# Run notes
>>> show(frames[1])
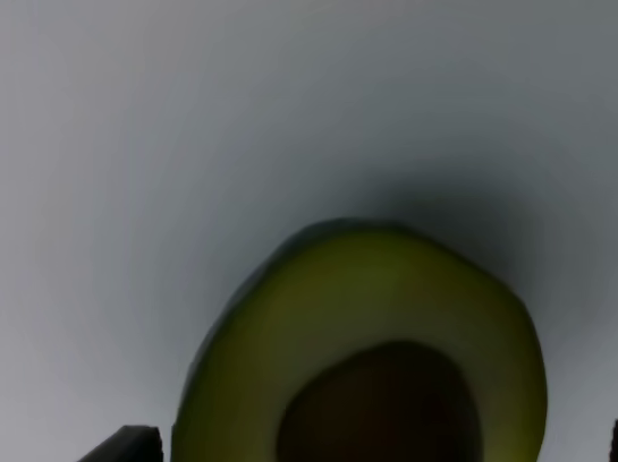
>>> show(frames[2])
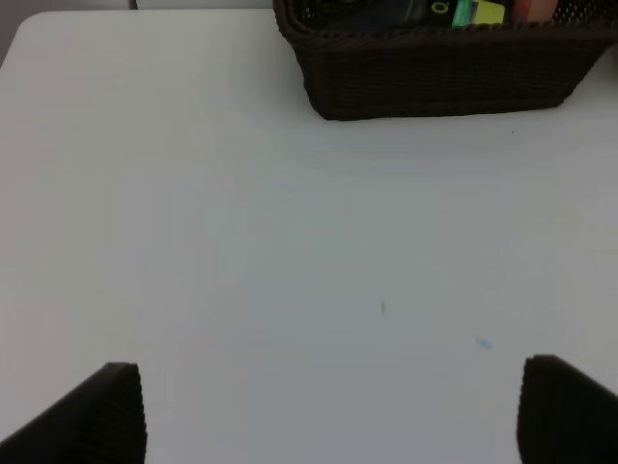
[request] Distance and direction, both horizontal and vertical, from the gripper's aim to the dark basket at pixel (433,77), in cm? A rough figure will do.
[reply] 10 centimeters right, 0 centimeters up.
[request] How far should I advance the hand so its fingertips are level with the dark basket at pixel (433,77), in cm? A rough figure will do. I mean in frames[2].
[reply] Roughly 40 centimeters.
